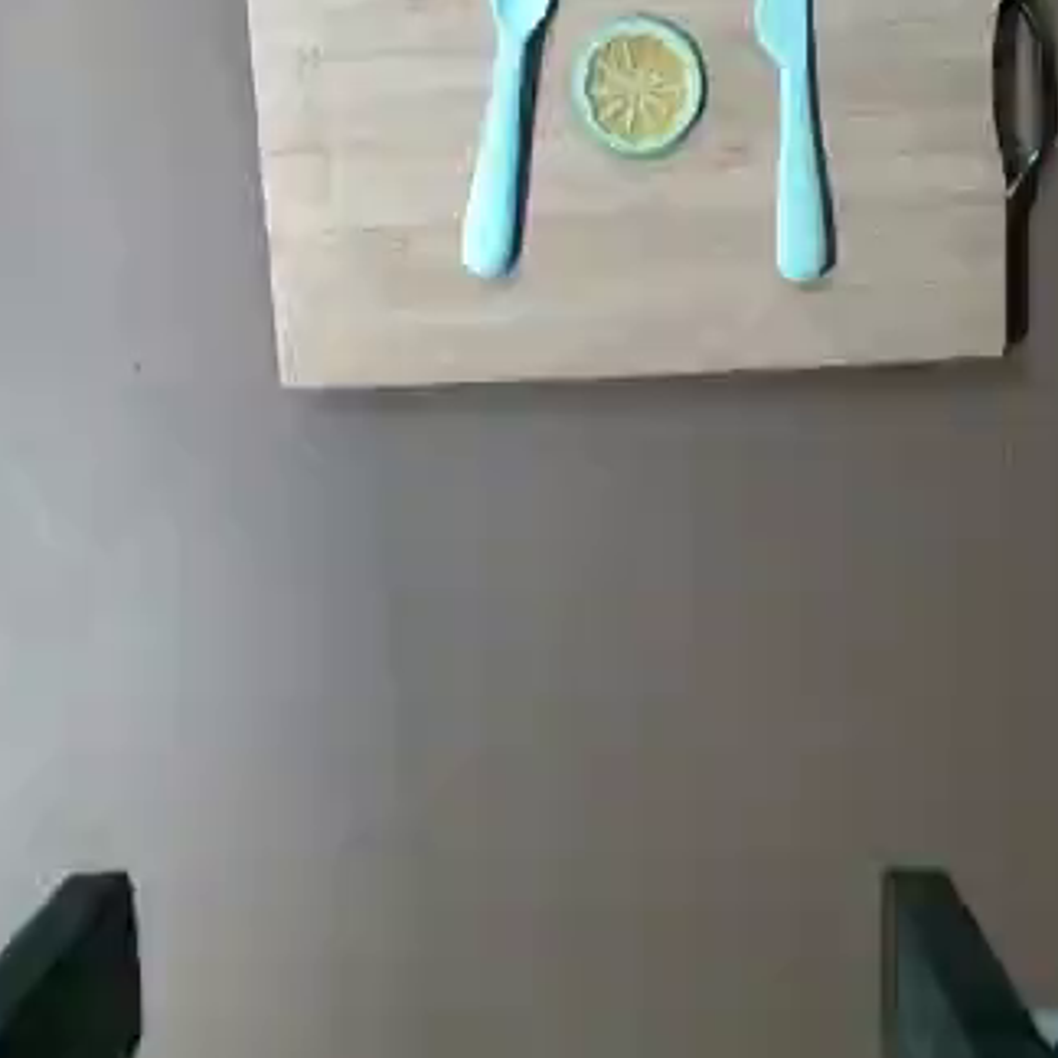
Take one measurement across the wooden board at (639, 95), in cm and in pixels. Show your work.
True span: about 32.9 cm
Endpoints: (258, 116), (992, 76)
Span in pixels = sqrt((992 - 258)^2 + (116 - 76)^2) = 735 px
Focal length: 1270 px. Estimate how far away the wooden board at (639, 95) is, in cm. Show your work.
Depth = focal length * true span / span in pixels = 1270 * 32.9 / 735 = 56.8 cm
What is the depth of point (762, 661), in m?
0.61
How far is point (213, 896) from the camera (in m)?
0.65
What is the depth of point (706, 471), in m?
0.60
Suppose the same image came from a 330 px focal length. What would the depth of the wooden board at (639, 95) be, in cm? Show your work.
Depth = focal length * true span / span in pixels = 330 * 32.9 / 735 = 14.8 cm
